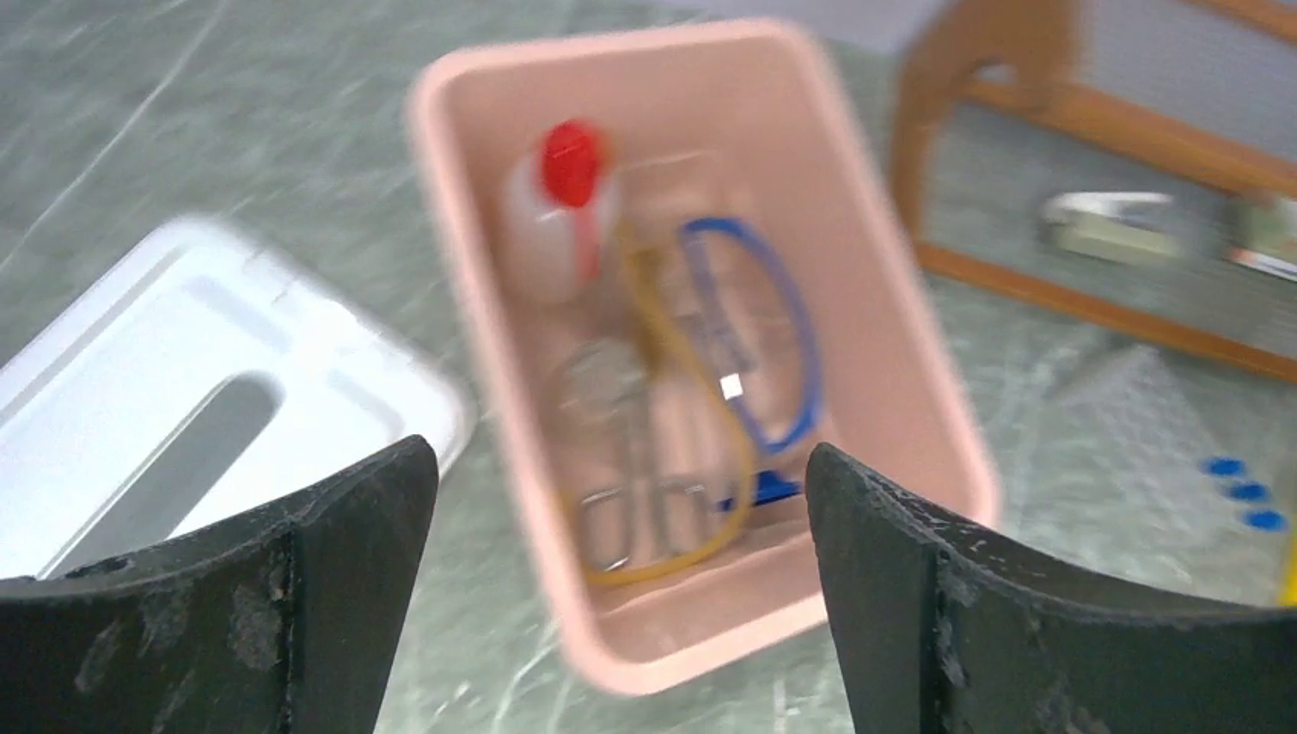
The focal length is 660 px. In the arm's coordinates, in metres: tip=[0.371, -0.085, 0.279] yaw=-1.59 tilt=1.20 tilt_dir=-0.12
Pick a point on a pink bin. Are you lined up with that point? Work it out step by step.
Pink bin: at (713, 95)
Spot straight below the gripper: (556, 501)
Gap right in the image ≈ 0.082 m
Gap up in the image ≈ 0.234 m
Image right, in the arm's axes = (cos(yaw), sin(yaw)) = (cos(-1.59), sin(-1.59)) = (-0.019, -1.000)
Image up, in the arm's axes = (-sin(yaw), cos(yaw)) = (1.000, -0.019)
Move = gap right × image right + gap up × image up = 0.082 × (-0.019, -1.000) + 0.234 × (1.000, -0.019) = (0.232, -0.086) m
Target = tip + move = (0.371, -0.085) + (0.232, -0.086) = (0.603, -0.171) m
Length of the move = √(0.232² + (-0.086)²) = 0.247 m
Lined up (within 0.02 m)? 0.247 ≥ 0.02, so no
